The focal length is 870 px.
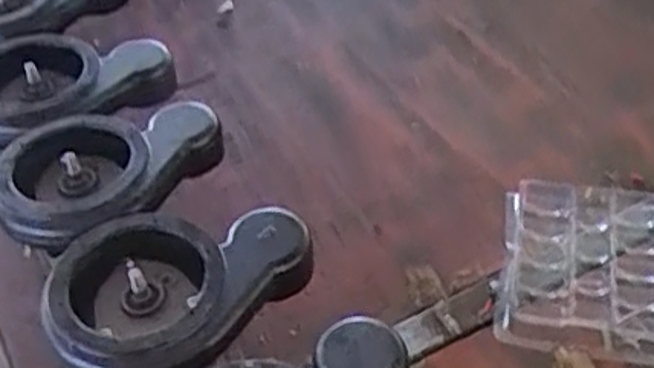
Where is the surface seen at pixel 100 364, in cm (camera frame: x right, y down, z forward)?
(-13.2, 10.5, 50.5)

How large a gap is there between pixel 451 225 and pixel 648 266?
189 millimetres

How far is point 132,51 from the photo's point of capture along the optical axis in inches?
28.97

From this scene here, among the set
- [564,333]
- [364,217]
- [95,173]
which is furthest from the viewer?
[364,217]

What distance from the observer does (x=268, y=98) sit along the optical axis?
3.575 feet

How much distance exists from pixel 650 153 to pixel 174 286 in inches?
21.91

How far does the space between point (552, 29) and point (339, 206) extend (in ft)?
1.54

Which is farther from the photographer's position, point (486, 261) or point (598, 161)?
point (598, 161)

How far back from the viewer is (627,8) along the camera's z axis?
3.619ft

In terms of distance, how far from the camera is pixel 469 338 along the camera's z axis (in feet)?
2.39

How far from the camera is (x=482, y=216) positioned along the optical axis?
2.836 ft

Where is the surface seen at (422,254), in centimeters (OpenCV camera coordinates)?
(9.4, 6.9, 85.7)

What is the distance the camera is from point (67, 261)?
57.2 centimetres

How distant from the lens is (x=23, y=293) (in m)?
0.74

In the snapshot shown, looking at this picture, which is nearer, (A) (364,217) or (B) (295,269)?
(B) (295,269)

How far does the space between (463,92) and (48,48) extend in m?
0.47

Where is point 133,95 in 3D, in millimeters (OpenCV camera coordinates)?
(-167, -77, 752)

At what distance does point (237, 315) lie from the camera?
53.5 cm

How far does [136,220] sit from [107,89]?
21.1 cm

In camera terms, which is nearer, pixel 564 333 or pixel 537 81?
pixel 564 333

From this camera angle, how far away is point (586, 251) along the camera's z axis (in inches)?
30.11

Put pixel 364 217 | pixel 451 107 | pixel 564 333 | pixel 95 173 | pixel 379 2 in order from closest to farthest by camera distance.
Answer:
pixel 95 173 < pixel 564 333 < pixel 364 217 < pixel 451 107 < pixel 379 2

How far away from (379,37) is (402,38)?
0.102 feet
